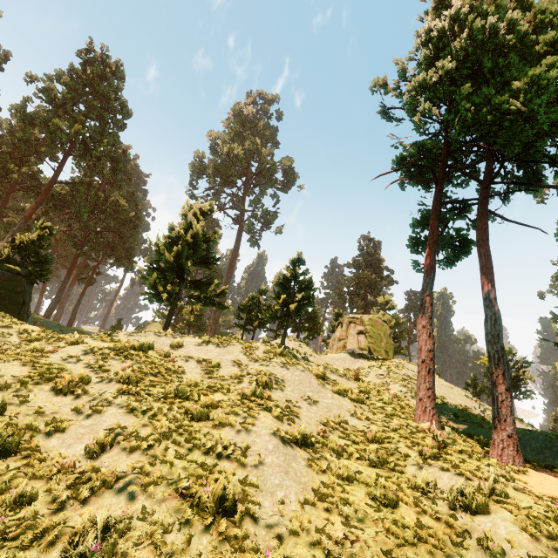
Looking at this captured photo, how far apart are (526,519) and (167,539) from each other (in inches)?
250

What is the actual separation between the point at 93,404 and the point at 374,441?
8161mm

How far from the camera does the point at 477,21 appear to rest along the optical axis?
38.0 feet

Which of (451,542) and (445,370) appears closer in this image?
(451,542)

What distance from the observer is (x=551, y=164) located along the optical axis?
13625mm

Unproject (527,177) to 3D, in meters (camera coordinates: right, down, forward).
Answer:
(12.60, -5.14, 14.12)

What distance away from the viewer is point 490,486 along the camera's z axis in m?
6.03

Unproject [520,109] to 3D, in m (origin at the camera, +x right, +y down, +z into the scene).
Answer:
(9.09, -6.40, 10.52)

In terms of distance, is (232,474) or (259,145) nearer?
(232,474)

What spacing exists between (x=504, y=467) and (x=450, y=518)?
3.96 metres

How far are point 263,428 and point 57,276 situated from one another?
78.3 m

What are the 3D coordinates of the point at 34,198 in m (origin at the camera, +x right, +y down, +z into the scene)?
(-30.84, -10.17, 35.19)

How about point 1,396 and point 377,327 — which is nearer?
point 1,396

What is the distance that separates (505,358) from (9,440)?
1391 centimetres

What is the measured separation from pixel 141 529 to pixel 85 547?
700 millimetres

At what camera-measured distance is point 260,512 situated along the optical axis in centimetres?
504

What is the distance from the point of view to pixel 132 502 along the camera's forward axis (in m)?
4.62

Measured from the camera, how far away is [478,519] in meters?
5.45

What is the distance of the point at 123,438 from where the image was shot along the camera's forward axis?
19.7 ft

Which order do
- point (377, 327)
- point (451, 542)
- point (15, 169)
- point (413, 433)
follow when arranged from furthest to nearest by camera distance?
1. point (15, 169)
2. point (377, 327)
3. point (413, 433)
4. point (451, 542)

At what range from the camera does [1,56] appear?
32.0 meters

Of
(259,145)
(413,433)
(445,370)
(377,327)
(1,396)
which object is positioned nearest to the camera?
(1,396)

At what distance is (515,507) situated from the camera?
18.2 ft
